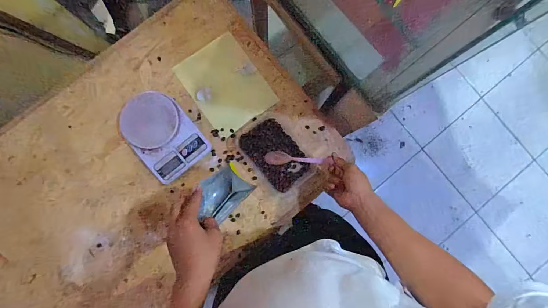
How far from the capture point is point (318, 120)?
2.247 ft

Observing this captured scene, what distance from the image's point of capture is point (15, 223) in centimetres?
67.6

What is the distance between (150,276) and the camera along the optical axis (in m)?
0.664

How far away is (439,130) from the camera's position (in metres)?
1.406

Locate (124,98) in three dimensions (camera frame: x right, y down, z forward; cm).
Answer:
(-35.1, -13.0, 68.8)

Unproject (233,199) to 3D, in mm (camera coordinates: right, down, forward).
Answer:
(-83, 94, 595)

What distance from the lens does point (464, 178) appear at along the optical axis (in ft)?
4.593

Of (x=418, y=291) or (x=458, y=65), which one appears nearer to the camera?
(x=418, y=291)

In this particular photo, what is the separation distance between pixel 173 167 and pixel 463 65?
1.470 meters

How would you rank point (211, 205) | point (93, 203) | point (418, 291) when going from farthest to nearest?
point (93, 203)
point (211, 205)
point (418, 291)

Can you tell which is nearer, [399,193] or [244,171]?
[244,171]

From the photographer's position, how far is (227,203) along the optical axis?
59.0 centimetres

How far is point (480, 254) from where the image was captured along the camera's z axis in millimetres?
1401

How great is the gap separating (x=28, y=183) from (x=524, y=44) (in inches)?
82.07

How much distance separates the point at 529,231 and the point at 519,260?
0.156 meters

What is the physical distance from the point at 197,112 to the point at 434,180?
1.261 meters

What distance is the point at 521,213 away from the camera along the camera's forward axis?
1402mm

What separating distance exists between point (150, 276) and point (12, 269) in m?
0.318

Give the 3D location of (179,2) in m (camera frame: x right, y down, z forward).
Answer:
(-0.230, -0.369, 0.711)

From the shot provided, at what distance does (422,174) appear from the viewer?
1.447 meters

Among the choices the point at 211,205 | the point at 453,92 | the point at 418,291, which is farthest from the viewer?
the point at 453,92

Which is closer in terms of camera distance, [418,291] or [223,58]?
[418,291]

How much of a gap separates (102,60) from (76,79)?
7.2 centimetres
